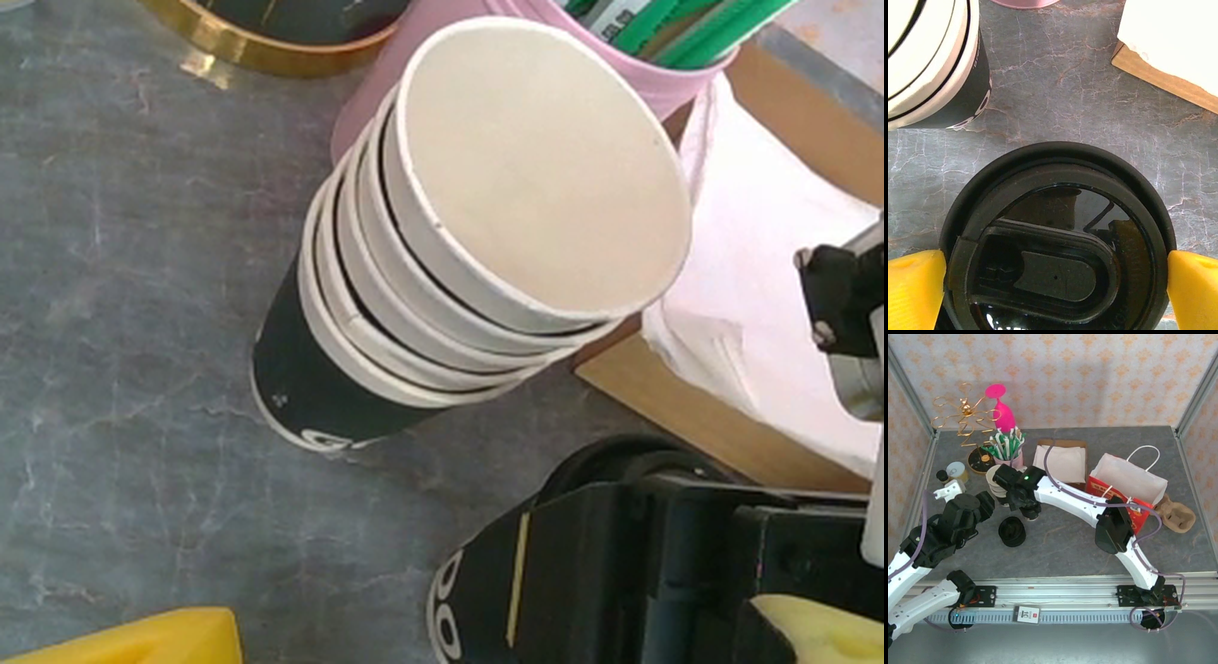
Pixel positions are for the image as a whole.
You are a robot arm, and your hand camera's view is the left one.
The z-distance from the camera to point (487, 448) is 0.408 metres.
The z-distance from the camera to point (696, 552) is 0.190 metres.
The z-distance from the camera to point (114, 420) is 0.343 metres.
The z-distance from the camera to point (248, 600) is 0.341 metres.
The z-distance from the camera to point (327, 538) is 0.362 metres.
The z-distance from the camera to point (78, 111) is 0.381 metres.
